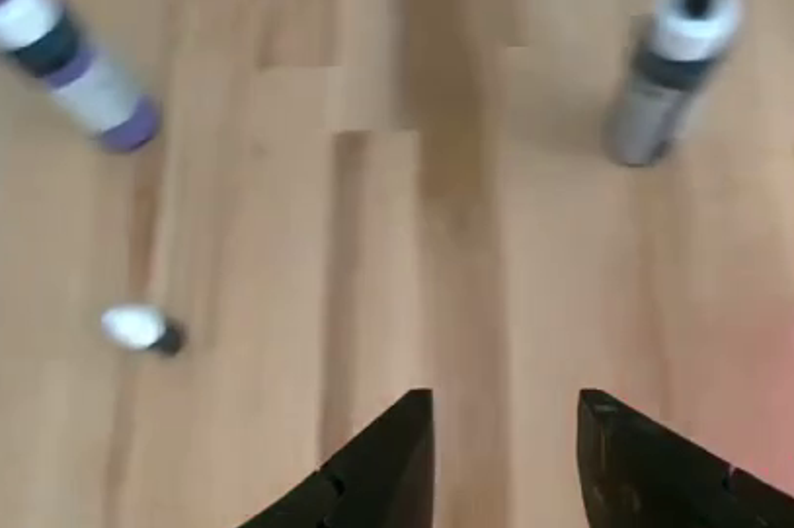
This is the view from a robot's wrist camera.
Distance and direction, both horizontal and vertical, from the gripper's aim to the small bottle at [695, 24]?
7.6 cm right; 7.1 cm up
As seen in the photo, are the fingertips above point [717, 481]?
yes
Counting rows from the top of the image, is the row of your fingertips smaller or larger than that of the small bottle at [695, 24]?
larger
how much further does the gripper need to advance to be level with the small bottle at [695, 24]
15.1 cm
